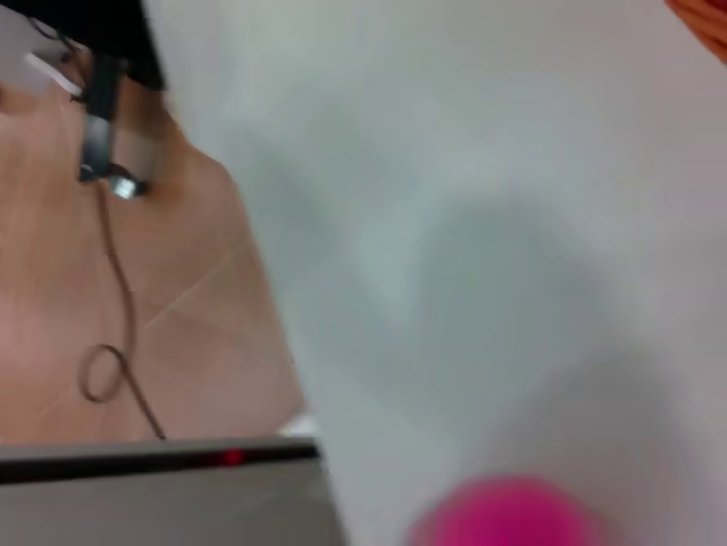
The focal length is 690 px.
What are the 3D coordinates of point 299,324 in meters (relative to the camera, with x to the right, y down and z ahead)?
(-0.034, 0.024, 0.326)

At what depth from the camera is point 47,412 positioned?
186.6cm

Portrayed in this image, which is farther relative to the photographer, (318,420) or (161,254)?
(161,254)

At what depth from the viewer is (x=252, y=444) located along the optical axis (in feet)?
2.124

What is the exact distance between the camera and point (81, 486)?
48.0 centimetres

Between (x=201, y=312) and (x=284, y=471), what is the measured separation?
100.5 cm

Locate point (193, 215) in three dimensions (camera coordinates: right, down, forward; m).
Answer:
(-0.427, -0.142, 1.659)

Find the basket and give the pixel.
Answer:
(707,23)

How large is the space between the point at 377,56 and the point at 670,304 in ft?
0.577

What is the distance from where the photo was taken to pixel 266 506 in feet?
1.849

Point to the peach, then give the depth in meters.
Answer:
[511,518], 0.244 meters

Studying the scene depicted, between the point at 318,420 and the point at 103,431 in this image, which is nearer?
the point at 318,420

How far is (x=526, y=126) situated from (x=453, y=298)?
7.5cm

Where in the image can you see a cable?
(122, 360)

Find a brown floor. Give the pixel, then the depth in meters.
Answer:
[182, 267], 1.650 meters

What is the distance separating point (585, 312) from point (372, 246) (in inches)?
3.97

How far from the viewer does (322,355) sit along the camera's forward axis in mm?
315

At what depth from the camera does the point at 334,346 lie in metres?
0.312

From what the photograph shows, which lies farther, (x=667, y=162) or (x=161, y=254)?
(x=161, y=254)

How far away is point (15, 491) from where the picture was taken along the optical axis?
444 millimetres

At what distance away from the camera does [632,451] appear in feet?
0.768
